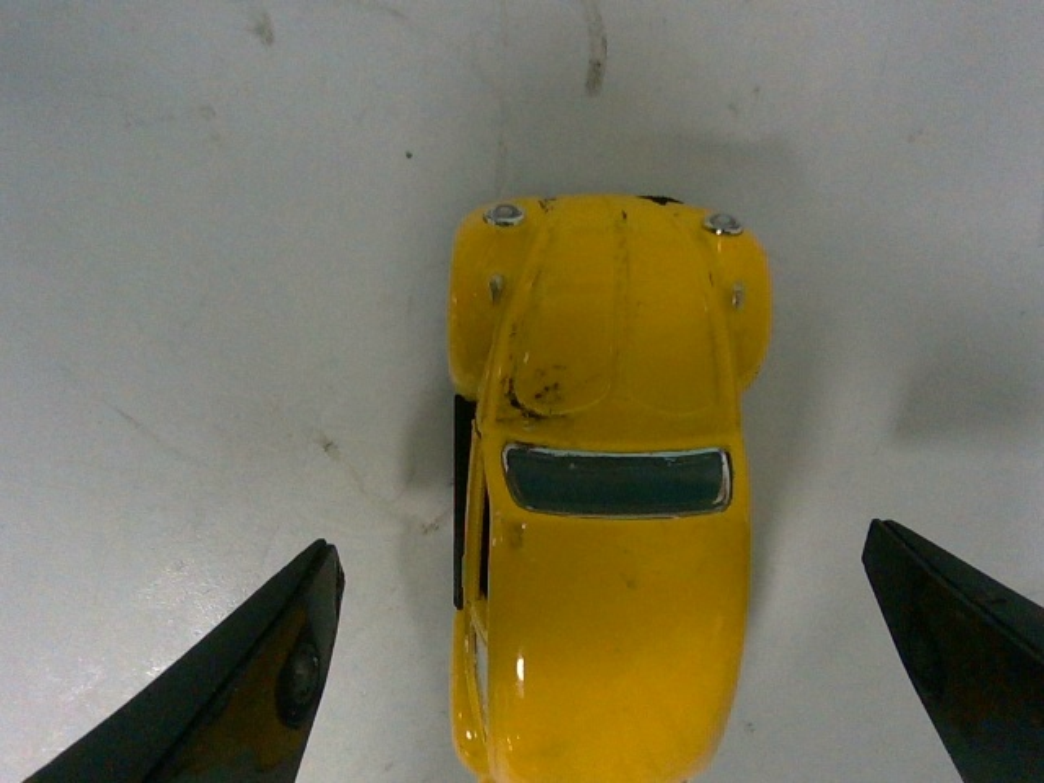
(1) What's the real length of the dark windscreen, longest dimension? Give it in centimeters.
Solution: It's 2.9 centimeters long.
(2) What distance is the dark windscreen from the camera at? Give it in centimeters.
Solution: I'd say 8.1 centimeters.
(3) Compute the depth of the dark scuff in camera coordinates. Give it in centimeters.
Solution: The camera is 8.2 centimeters from the dark scuff.
